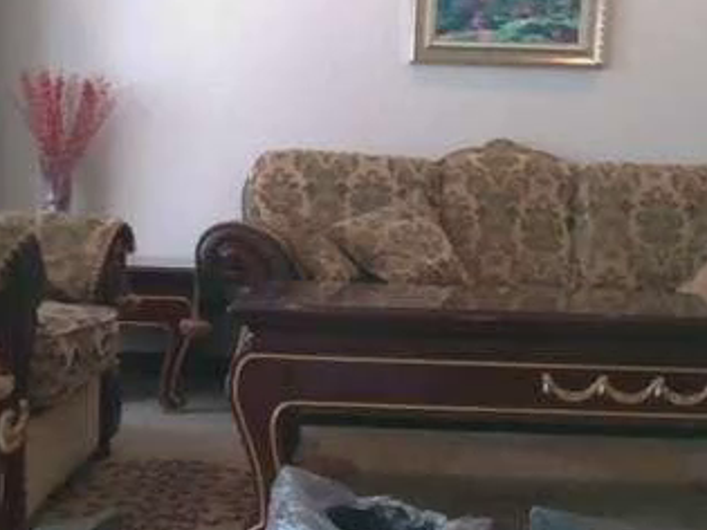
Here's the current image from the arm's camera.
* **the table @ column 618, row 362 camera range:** 1.75 meters
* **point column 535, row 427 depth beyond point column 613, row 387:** 0.79 meters
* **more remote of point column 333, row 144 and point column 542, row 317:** point column 333, row 144
